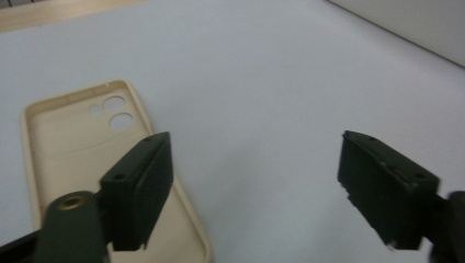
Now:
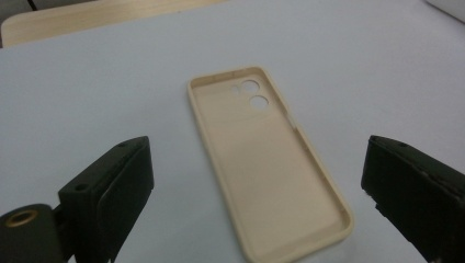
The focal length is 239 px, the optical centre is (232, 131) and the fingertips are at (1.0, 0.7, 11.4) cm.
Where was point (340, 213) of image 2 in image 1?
[199, 243]
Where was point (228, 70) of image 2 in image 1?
[83, 88]
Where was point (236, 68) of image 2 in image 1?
[94, 84]
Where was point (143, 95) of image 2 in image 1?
out of view
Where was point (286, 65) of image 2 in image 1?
[161, 73]
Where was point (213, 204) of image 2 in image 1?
out of view
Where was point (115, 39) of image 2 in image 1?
out of view
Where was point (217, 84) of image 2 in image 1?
[72, 106]
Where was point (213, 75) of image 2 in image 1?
[62, 96]
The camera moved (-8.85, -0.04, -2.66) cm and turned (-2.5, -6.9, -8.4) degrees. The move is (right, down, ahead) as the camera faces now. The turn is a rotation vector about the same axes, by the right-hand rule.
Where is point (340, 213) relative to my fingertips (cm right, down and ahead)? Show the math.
In image 1: (199, 243)
Lens distortion: small
With the camera's turn undone = (199, 243) rotated by (2.5, 6.9, 8.4) degrees = (214, 225)
Shift in x = 214 - 340 = -126 px
Pixels from centre = 214 - 232 = -18 px
Depth = (focal length * move right - pixels from centre * move ahead) / shift = (239 * (-8.85) - (-18) * (-2.66)) / (-126) = (-2115.15 - 47.88) / (-126) = -2163.03 / (-126) = 17.2 cm
Right of the camera = (x - centre x) * depth / focal length = (340 - 232) * 17.2 / 239 = 7.8 cm
Down from the camera = (y - centre y) * depth / focal length = (213 - 131) * 17.2 / 239 = 5.9 cm
From the fingertips = (right, down, depth) - fingertips = (7.8, 5.9, 17.2) - (1.0, 0.7, 11.4) = (6.8, 5.2, 5.8) cm
Would closing now pinch that exact spot? no
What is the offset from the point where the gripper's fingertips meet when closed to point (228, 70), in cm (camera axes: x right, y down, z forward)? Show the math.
In image 1: (83, 88)
Lens distortion: small
With the camera's turn undone = (83, 88) rotated by (2.5, 6.9, 8.4) degrees = (127, 62)
Shift in x = 127 - 228 = -101 px
Pixels from centre = 127 - 232 = -105 px
Depth = (focal length * move right - pixels from centre * move ahead) / shift = (239 * (-8.85) - (-105) * (-2.66)) / (-101) = (-2115.15 - 279.3) / (-101) = -2394.45 / (-101) = 23.7 cm
Right of the camera = (x - centre x) * depth / focal length = (228 - 232) * 23.7 / 239 = -0.4 cm
Down from the camera = (y - centre y) * depth / focal length = (70 - 131) * 23.7 / 239 = -6.0 cm
From the fingertips = (right, down, depth) - fingertips = (-0.4, -6.0, 23.7) - (1.0, 0.7, 11.4) = (-1.4, -6.7, 12.3) cm
Would closing now pinch that exact spot? no
